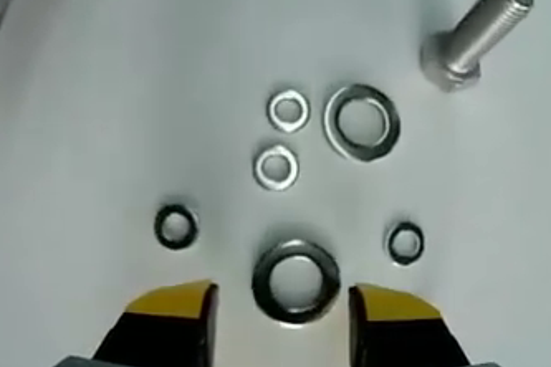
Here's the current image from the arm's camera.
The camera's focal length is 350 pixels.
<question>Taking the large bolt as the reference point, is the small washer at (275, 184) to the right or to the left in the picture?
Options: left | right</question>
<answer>left</answer>
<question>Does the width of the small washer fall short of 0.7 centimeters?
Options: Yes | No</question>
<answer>No</answer>
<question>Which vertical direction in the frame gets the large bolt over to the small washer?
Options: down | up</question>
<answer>down</answer>
